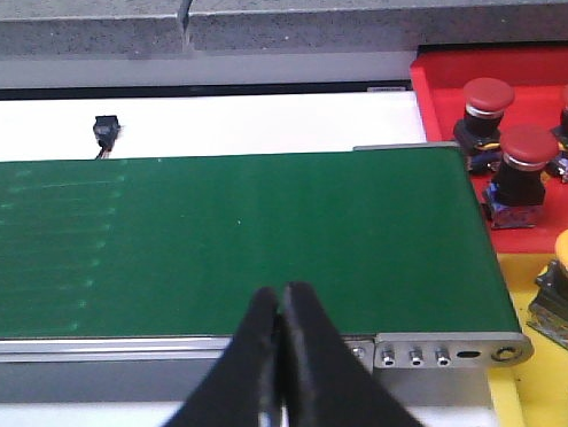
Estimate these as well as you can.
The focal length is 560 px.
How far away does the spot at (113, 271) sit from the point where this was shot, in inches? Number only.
13.4
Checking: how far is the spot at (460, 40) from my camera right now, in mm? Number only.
520
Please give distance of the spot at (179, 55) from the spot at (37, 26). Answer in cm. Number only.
13.3
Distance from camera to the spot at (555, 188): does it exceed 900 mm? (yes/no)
no
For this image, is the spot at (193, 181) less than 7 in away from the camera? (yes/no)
no
